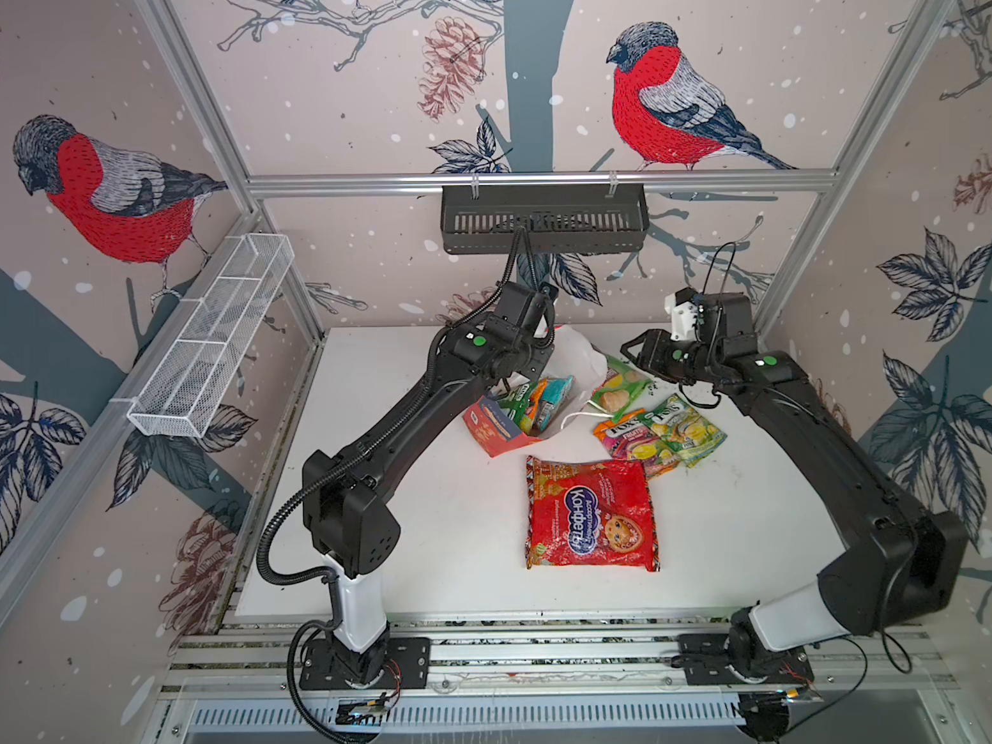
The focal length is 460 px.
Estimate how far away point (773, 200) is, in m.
0.997
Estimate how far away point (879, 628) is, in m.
0.442
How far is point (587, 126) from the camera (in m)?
0.894
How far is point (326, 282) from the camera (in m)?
1.171
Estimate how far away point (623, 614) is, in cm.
81.7
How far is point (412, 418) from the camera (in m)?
0.510
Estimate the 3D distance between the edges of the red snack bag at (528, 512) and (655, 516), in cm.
23.4
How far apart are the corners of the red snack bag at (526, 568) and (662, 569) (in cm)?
23.5
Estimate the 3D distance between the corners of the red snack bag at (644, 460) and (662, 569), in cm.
20.3
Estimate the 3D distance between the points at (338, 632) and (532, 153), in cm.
89.4
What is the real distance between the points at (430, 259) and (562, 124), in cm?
42.3
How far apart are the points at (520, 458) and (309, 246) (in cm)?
69.3
